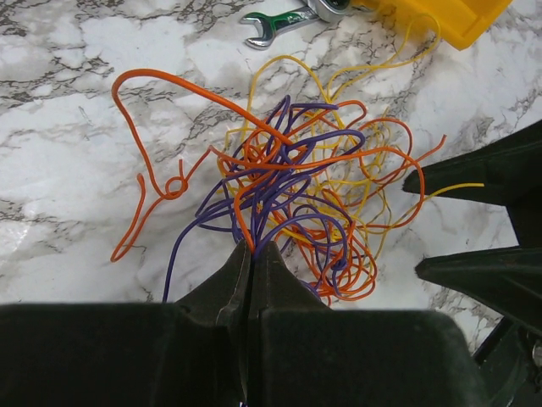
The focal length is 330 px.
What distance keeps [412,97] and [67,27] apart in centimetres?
28.2

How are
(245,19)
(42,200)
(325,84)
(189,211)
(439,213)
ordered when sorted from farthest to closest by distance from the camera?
(439,213) → (325,84) → (245,19) → (189,211) → (42,200)

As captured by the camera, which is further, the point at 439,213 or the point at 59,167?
the point at 439,213

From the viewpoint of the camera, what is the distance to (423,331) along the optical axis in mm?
33

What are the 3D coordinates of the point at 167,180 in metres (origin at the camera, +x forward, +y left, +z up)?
(0.199, 0.064, 0.016)

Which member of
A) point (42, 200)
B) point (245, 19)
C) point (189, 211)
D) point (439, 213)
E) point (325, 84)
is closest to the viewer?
point (42, 200)

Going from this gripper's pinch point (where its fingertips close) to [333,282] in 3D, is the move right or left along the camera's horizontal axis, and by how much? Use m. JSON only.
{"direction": "right", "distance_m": 0.050}

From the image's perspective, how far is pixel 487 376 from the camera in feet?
1.153

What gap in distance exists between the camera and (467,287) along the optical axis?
0.584ft

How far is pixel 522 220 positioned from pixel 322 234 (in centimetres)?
12.8

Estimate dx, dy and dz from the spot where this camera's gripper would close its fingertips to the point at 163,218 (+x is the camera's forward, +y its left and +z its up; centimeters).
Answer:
(4.8, 5.9, 1.2)

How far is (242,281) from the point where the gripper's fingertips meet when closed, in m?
0.054

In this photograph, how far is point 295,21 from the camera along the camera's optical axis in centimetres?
24.8

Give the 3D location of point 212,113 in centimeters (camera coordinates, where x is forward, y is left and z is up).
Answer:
(21.5, 4.0, 6.1)

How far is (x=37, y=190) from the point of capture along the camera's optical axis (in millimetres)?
167

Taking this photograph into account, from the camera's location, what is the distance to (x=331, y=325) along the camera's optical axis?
1.30 inches

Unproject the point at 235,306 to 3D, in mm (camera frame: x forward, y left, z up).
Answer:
(75, 8, -22)

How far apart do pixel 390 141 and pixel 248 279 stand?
9.56 inches

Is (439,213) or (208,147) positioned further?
(439,213)

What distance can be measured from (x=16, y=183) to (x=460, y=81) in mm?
403

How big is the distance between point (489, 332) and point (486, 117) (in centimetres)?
24.2

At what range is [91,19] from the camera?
18.3 centimetres

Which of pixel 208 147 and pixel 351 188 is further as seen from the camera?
pixel 351 188

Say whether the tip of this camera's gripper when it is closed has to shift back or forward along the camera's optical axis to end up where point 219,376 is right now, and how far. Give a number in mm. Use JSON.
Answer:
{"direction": "back", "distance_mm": 91}

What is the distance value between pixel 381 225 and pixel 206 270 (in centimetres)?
15.8

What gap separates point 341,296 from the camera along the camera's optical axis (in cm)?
25.2

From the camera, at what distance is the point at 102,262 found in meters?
0.180
